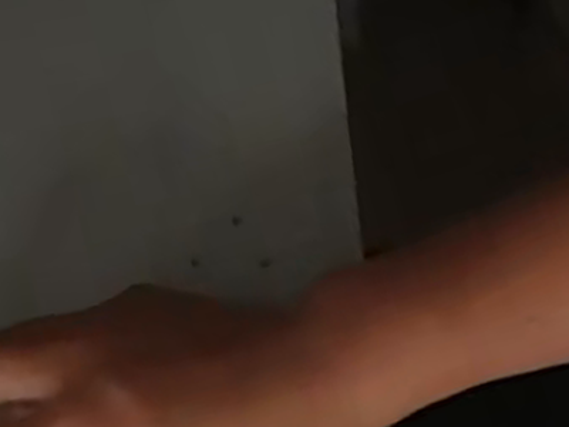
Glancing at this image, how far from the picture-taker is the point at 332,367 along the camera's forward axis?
0.34 metres

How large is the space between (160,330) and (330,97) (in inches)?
6.14

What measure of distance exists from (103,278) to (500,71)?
709 mm

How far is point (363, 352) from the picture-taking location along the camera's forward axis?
13.44 inches

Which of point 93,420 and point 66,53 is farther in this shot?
point 66,53

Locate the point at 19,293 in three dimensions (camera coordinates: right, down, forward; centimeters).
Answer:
(-9.8, 2.9, 42.3)

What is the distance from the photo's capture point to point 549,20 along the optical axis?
104.6cm

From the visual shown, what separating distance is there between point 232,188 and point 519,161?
2.249ft

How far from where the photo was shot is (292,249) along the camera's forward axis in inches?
16.69

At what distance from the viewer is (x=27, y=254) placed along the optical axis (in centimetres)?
43.4

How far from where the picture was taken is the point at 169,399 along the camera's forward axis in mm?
334

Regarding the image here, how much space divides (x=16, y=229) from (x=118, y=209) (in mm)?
39

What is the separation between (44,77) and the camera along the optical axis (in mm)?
523

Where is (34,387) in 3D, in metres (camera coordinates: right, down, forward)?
(-0.074, 0.051, 0.343)

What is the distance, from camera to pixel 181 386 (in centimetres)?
33.5

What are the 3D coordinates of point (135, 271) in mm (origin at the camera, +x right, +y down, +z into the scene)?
(-56, 21, 426)

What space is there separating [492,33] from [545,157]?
13.1 centimetres

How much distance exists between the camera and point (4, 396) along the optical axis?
34.6cm

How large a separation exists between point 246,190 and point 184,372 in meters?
0.12
